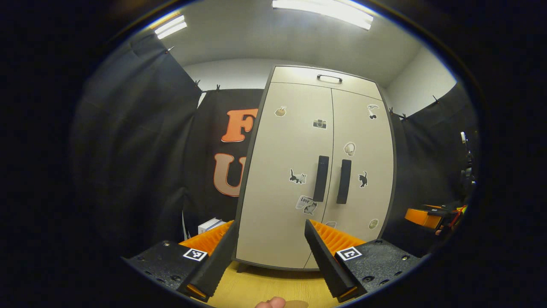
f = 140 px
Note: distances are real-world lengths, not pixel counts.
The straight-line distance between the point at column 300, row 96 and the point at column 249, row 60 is 198.2 cm.
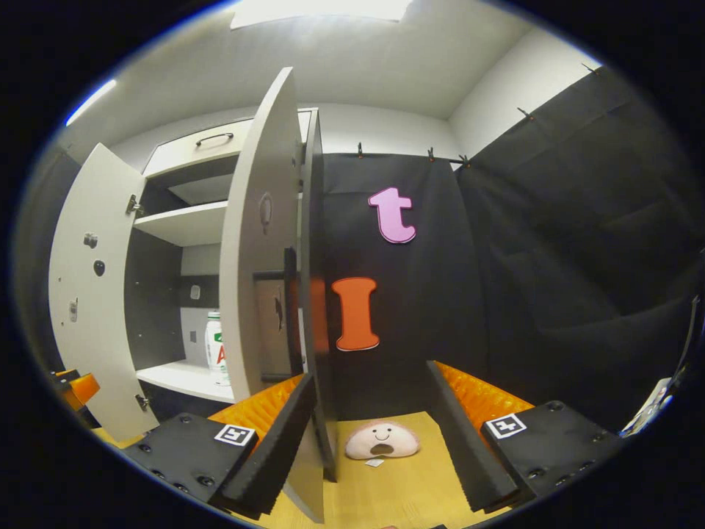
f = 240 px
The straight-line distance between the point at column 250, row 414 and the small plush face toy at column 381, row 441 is 62.5 cm.
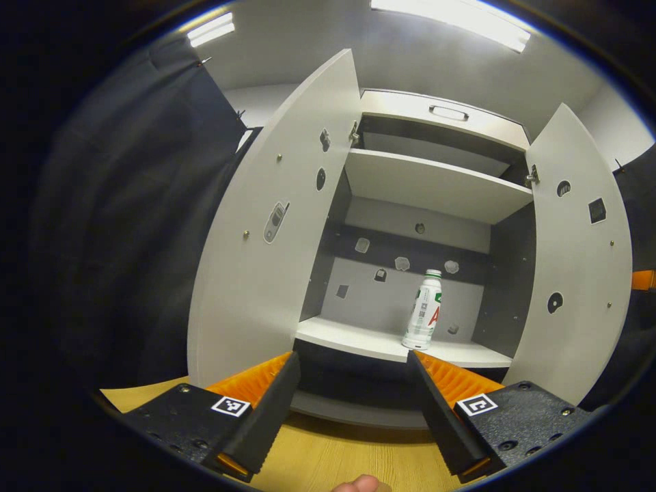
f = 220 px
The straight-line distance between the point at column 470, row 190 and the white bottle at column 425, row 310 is 34.9 cm.
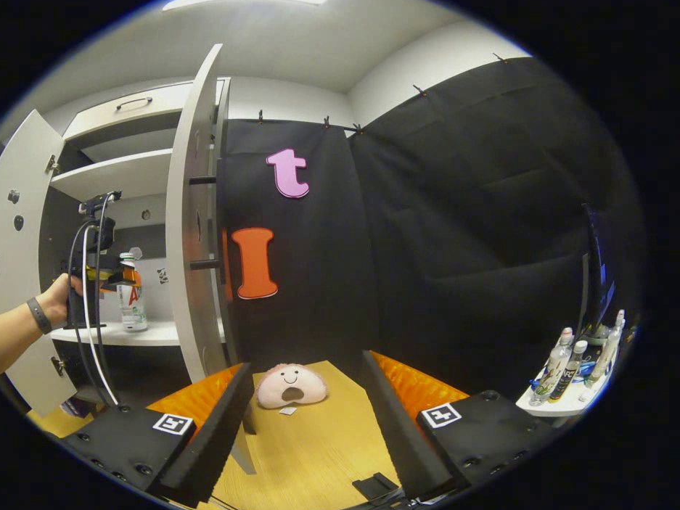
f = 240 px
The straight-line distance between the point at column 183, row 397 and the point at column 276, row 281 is 78.6 cm.
